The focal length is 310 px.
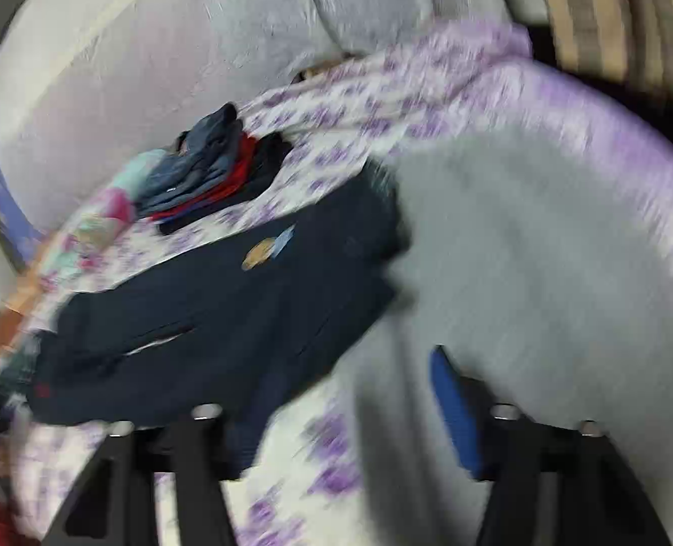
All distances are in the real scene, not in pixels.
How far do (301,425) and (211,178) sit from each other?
0.420 meters

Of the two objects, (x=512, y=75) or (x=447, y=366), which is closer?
(x=447, y=366)

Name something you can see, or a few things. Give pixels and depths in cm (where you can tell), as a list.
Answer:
- wide grey cloth (532, 283): 14.0 cm
- navy pants (230, 308)

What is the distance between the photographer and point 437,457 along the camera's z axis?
0.386ft

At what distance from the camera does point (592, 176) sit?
151mm

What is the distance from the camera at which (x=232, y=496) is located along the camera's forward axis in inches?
5.46

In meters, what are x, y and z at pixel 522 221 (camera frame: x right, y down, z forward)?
(0.114, -0.032, 0.165)

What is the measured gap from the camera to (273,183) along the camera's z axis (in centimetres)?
47.9

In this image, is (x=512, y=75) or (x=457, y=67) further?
(x=457, y=67)

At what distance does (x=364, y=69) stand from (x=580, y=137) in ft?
1.548

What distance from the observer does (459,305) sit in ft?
0.520

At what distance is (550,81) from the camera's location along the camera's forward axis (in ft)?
1.105

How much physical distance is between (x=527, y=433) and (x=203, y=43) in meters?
0.908

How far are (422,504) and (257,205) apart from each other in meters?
0.414

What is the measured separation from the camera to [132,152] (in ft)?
2.595

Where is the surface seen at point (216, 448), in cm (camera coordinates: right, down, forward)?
(-3.2, 4.6, 6.8)

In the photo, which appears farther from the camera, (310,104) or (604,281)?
(310,104)

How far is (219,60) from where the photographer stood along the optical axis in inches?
24.02
